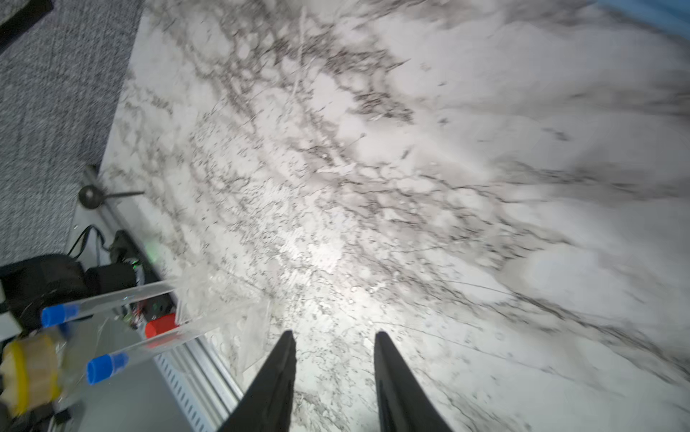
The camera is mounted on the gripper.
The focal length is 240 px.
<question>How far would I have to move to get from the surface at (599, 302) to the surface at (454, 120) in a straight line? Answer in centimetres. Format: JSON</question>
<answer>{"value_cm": 16.4}</answer>
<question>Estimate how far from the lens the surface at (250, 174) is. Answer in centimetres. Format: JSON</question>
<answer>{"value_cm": 32.4}</answer>
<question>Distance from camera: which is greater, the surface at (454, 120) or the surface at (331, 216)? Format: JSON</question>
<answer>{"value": "surface at (331, 216)"}</answer>
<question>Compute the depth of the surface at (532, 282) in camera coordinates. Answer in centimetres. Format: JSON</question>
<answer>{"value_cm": 19.0}</answer>
